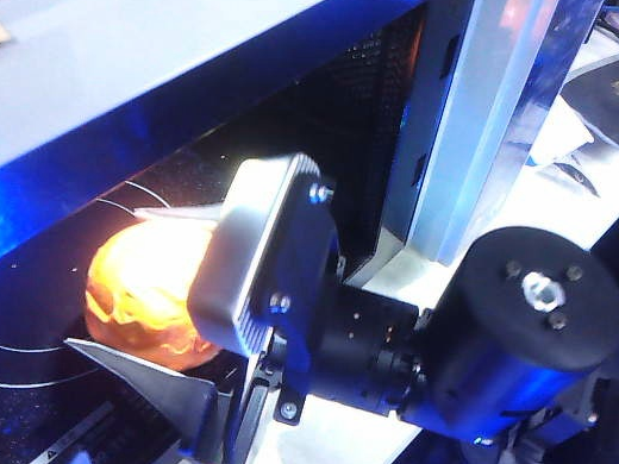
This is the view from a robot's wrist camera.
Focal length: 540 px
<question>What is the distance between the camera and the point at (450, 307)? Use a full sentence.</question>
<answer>The point at (450, 307) appears at a camera distance of 20.1 centimetres.</answer>
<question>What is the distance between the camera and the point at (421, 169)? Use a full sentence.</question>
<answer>The point at (421, 169) appears at a camera distance of 32.9 centimetres.</answer>
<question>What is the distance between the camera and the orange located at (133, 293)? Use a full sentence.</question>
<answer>The orange located at (133, 293) appears at a camera distance of 24.7 centimetres.</answer>
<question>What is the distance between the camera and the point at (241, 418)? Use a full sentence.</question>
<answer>The point at (241, 418) appears at a camera distance of 22.8 centimetres.</answer>
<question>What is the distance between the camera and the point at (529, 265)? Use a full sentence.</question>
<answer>The point at (529, 265) appears at a camera distance of 19.3 centimetres.</answer>
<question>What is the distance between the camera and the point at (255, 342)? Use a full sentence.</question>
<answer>The point at (255, 342) appears at a camera distance of 17.9 centimetres.</answer>
